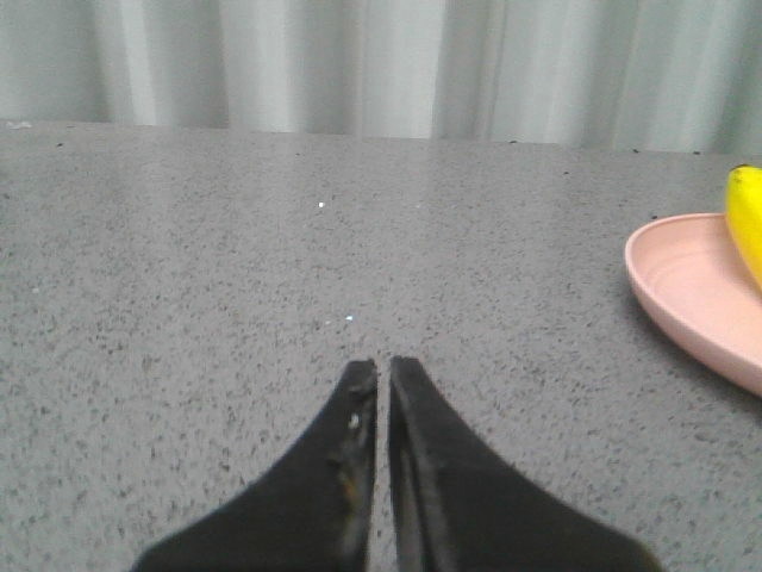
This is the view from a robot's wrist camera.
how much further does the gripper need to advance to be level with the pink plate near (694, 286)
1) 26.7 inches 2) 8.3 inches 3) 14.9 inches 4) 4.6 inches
2) 8.3 inches
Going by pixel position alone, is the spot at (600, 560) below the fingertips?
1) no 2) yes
2) yes
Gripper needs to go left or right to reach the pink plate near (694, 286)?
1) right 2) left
1) right
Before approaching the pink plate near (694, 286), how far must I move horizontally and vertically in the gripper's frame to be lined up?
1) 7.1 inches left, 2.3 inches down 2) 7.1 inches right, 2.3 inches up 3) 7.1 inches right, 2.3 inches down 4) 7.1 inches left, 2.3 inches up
3) 7.1 inches right, 2.3 inches down
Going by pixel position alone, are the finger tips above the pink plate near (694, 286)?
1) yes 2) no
2) no
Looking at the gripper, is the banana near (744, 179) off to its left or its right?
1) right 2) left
1) right
